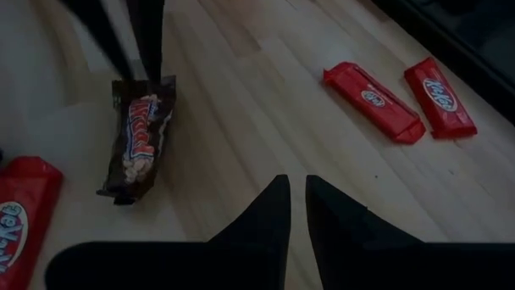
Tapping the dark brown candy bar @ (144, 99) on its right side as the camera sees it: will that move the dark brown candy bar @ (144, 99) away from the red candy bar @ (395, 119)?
Yes.
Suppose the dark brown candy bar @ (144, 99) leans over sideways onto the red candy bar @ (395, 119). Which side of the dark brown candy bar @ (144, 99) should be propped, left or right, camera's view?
Right.
